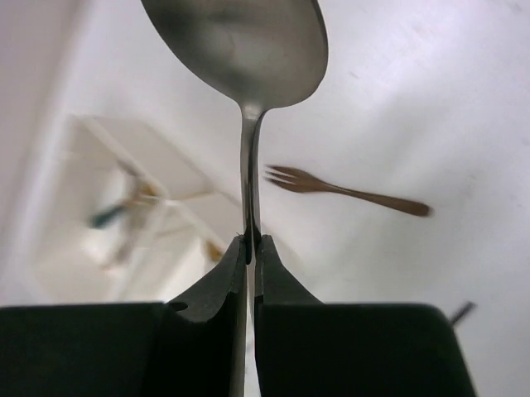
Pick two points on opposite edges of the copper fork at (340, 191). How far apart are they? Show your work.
Actual size ≈ 17.0 cm
Edge pixels: (267, 173), (430, 214)
Size in pixels = √((430 - 267)² + (214 - 173)²) = 168 px
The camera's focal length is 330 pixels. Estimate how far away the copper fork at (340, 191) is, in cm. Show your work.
Depth = focal length · actual size / size in pixels = 330 · 17.0 / 168 = 33.4 cm
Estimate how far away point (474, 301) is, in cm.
30.2
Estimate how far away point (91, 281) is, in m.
0.475
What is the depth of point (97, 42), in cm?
44.0
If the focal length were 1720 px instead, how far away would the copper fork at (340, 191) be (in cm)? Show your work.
Depth = focal length · actual size / size in pixels = 1720 · 17.0 / 168 = 174.0 cm
